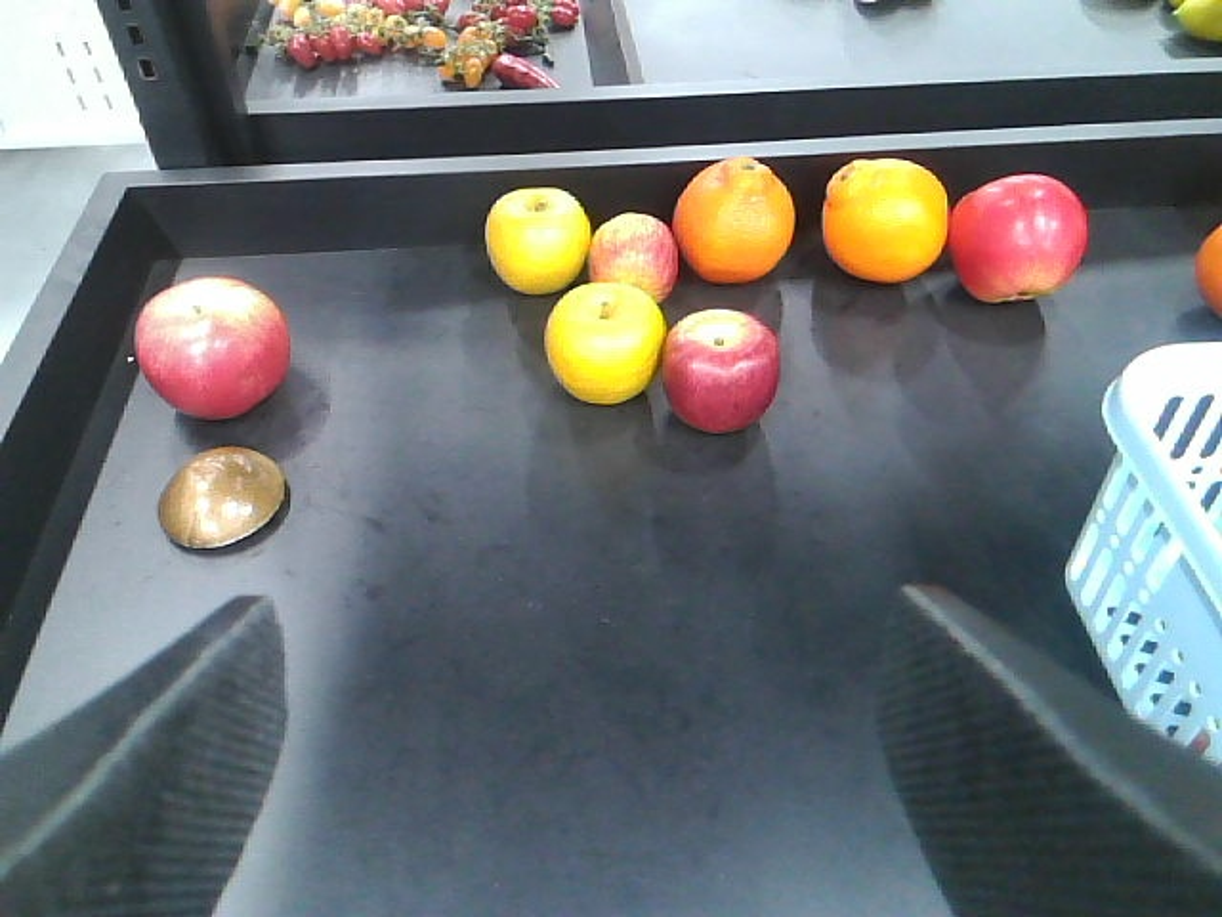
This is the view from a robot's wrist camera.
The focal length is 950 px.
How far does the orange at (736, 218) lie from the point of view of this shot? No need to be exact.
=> 69 cm
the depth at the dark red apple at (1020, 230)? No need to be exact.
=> 67 cm
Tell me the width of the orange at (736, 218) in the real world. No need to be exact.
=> 9 cm
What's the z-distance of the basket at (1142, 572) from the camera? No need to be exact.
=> 44 cm
